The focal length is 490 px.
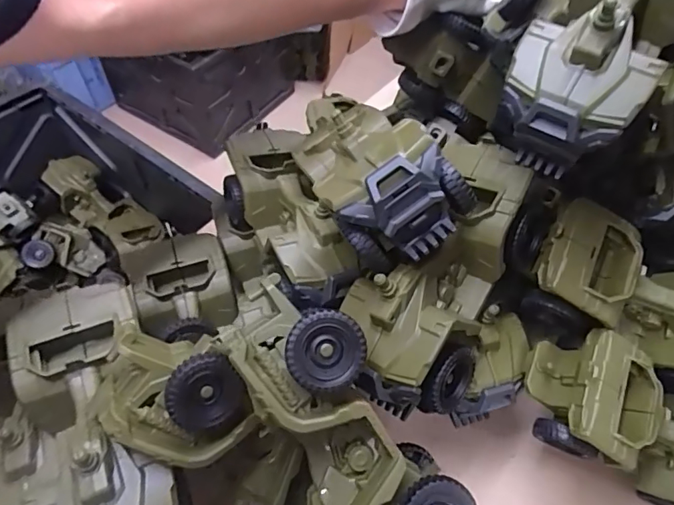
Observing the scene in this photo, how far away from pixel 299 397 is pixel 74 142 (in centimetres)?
69.9

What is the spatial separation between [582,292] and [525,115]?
12.9 cm

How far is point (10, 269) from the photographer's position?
2.492 ft

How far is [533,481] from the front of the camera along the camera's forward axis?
1.354 feet

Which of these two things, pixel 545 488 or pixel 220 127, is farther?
pixel 220 127

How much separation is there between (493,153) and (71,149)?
0.719m

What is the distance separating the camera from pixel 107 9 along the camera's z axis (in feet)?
0.899

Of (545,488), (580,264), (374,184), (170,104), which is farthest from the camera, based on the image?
(170,104)

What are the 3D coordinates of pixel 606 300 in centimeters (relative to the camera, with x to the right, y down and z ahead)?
(18.3, 3.2, 32.6)

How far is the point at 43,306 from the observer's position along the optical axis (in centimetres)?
36.1

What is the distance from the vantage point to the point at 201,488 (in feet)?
1.200

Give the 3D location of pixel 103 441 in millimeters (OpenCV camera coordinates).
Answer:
(-135, 110, 304)

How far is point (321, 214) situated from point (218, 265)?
0.411ft

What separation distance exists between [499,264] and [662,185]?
0.148m

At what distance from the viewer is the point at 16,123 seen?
735 mm

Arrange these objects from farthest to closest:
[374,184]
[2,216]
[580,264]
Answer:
[2,216] → [580,264] → [374,184]

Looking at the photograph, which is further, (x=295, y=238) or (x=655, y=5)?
(x=295, y=238)

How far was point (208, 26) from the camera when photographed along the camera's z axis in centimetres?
31.1

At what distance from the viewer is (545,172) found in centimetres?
31.0

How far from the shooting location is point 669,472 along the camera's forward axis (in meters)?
0.355

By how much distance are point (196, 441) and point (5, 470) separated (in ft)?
0.448

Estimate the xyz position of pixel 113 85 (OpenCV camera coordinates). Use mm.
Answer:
(-676, -512, 1529)

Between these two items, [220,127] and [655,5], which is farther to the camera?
[220,127]
